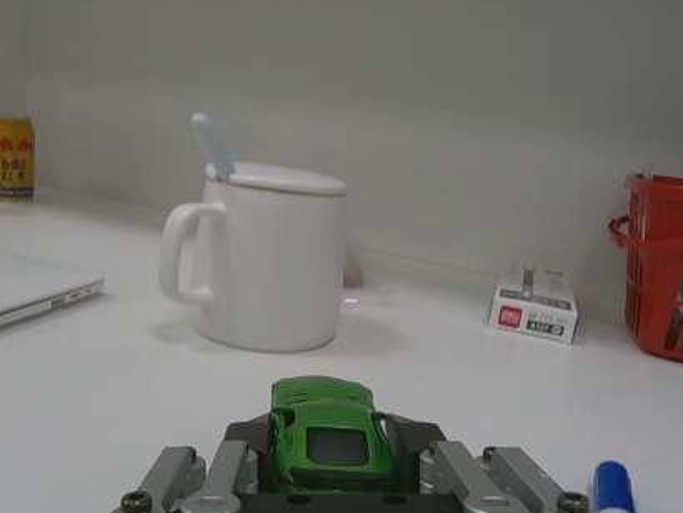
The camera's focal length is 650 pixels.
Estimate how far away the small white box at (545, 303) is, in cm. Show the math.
Physical span: about 5.6 cm
Edge pixels: (495, 294), (576, 310)
Span in the image = sqrt((576 - 495)^2 + (310 - 294)^2) = 83 px
Depth = focal length * physical span / span in the image = 650 * 5.6 / 83 = 43.9 cm
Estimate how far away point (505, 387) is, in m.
0.36
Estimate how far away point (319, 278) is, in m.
0.37
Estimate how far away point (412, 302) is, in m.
0.51
